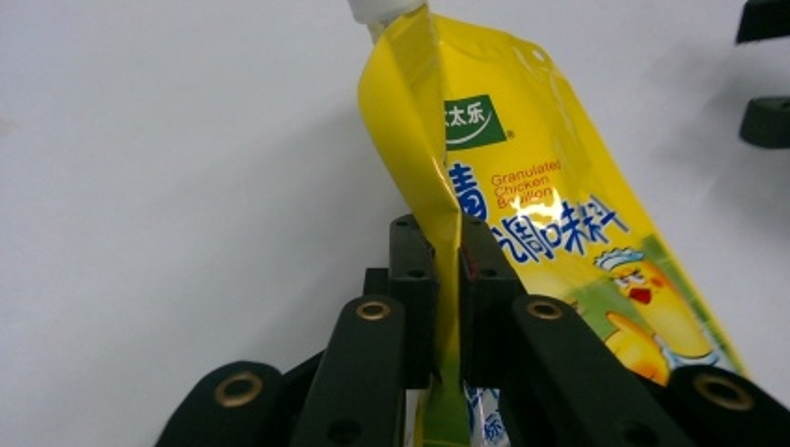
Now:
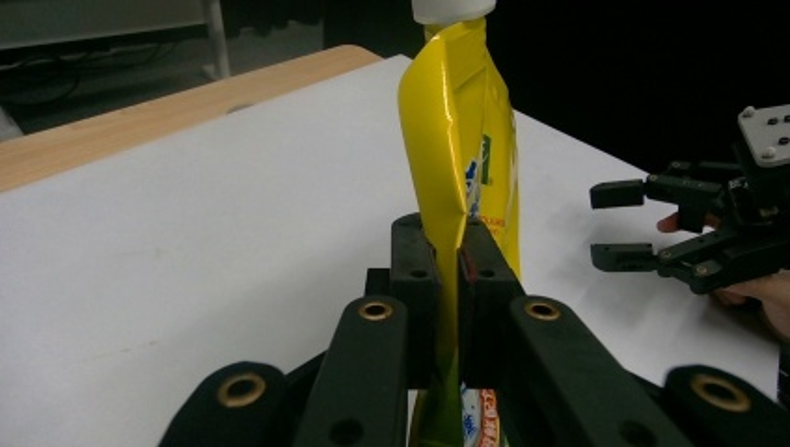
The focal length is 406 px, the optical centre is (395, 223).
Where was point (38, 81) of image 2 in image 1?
out of view
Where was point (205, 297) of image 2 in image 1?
[78, 195]
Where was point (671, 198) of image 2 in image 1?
moved
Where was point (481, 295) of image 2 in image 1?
on the gripper
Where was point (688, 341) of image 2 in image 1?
out of view
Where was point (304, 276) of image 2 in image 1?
[249, 158]
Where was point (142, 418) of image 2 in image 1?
out of view
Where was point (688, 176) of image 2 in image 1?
moved
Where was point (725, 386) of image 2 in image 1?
on the gripper
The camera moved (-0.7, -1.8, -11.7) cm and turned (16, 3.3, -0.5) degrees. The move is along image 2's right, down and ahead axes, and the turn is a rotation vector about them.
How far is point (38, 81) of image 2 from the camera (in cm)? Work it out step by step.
In image 1: out of view, so can't triangulate
Depth by eye ≈ 141.7 cm
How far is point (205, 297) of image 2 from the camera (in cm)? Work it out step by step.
In image 1: (78, 195)
Lens distortion: small
With the camera's turn undone = (78, 195) rotated by (-16, -3.3, 0.5) degrees = (31, 308)
Disparity in x = 31 - 205 = -174 px
Pixels from centre = 31 - 395 = -364 px
Depth = (focal length * move right - pixels from centre * move ahead) / disparity = (406 * (-0.7) - (-364) * (-11.7)) / (-174) = (-284.2 - 4258.8) / (-174) = -4543 / (-174) = 26.1 cm
